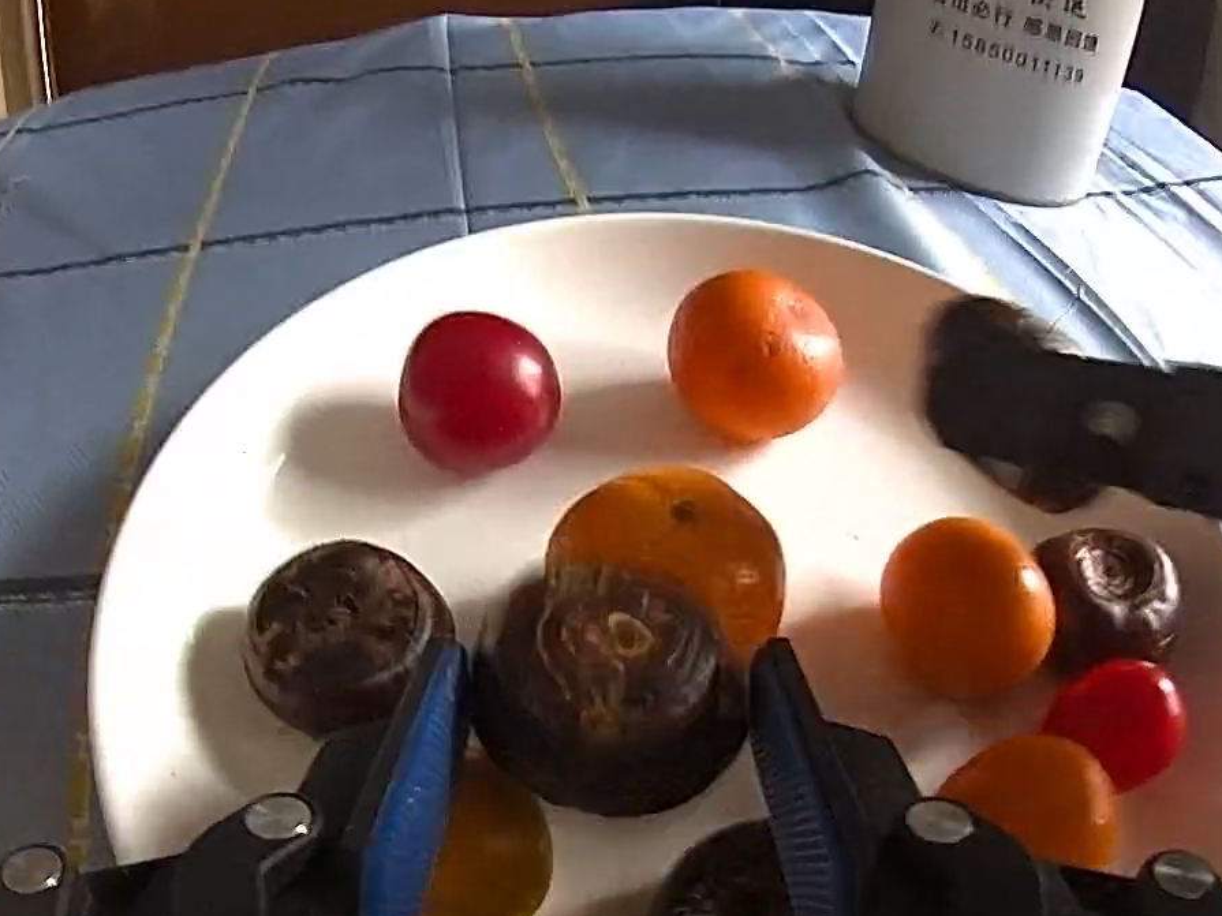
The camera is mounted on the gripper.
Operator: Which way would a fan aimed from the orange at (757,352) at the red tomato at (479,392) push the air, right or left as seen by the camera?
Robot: left
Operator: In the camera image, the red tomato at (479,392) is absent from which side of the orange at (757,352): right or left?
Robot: right
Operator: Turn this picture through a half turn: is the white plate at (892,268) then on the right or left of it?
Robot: left
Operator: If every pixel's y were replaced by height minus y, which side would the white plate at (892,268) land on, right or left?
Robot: right
